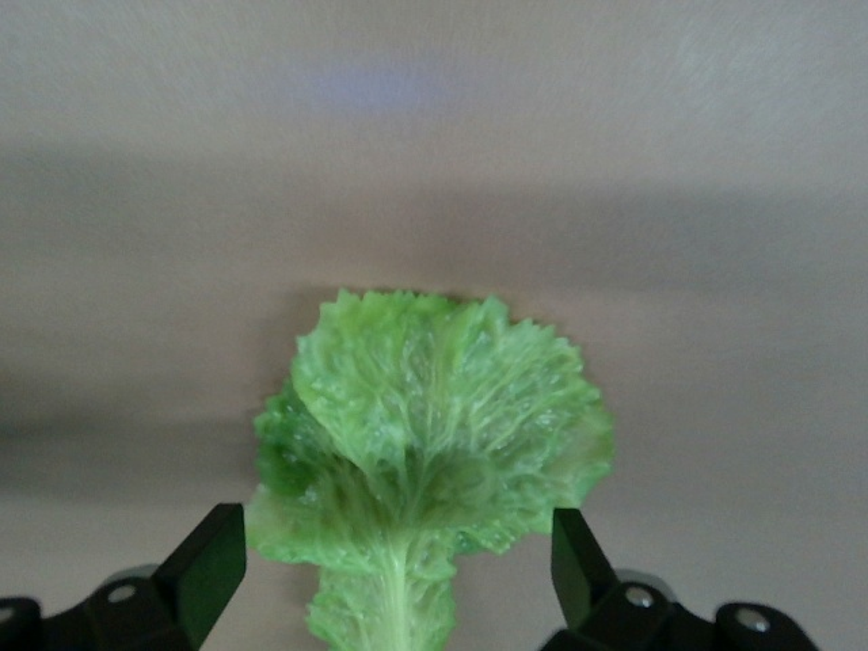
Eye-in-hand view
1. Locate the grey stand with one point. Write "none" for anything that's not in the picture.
none
2. How far would the fingers have to move in a straight line to touch the lettuce leaf at 434,422? Write "none" for anything that's not in the picture.
About 3.2cm
